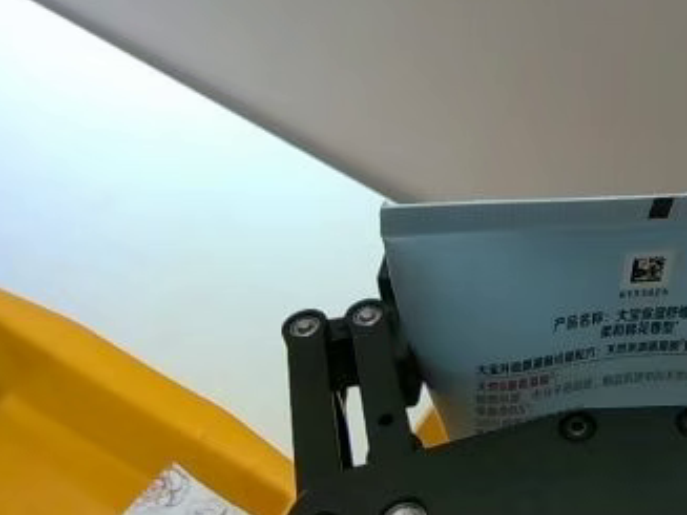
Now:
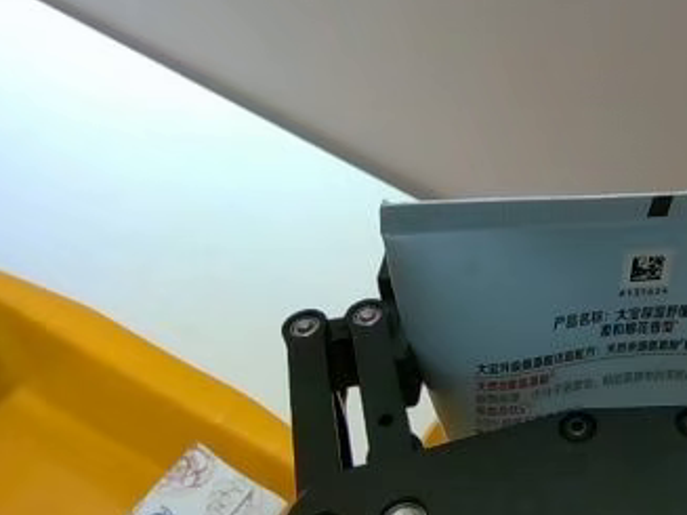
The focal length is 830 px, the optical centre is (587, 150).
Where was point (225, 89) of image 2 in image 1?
[218, 93]
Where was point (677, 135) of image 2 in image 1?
[657, 156]
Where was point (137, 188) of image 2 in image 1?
[128, 193]
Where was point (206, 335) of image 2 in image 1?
[193, 342]
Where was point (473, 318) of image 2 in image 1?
moved
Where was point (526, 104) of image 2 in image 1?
[510, 120]
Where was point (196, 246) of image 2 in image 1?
[185, 253]
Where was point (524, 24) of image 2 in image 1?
[507, 43]
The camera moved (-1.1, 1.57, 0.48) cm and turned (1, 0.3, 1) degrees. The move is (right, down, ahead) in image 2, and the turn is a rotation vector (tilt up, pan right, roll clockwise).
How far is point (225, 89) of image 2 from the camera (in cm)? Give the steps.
Same point in image 1: (218, 93)
Lens distortion: small
Corrected for the turn = (218, 93) rotated by (-1, -0.3, -1) degrees = (212, 114)
Shift in y = 114 − 89 = 25 px
Pixels from centre = 114 − 150 = -36 px
Depth = (focal length × move down − pixels from centre × move ahead) ÷ shift = (830 × 1.57 − (-36) × 0.48) ÷ 25 = (1303.1 − (-17.28)) ÷ 25 = 1320.38 ÷ 25 = 52.8 cm
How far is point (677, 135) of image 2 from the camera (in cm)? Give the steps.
Same point in image 1: (657, 156)
Lens distortion: small
Corrected for the turn = (657, 156) rotated by (-1, -0.3, -1) degrees = (653, 169)
Shift in y = 169 − 135 = 34 px
Pixels from centre = 169 − 150 = 19 px
Depth = (focal length × move down − pixels from centre × move ahead) ÷ shift = (830 × 1.57 − 19 × 0.48) ÷ 34 = (1303.1 − 9.12) ÷ 34 = 1293.98 ÷ 34 = 38.1 cm
